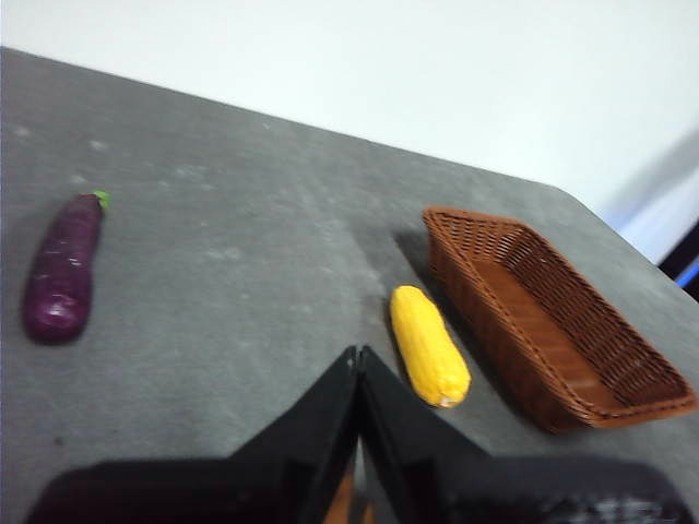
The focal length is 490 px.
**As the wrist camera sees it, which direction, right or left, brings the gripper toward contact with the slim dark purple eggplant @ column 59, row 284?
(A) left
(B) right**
A

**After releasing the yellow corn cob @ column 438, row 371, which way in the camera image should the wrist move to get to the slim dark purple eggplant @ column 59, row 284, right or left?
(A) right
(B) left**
B

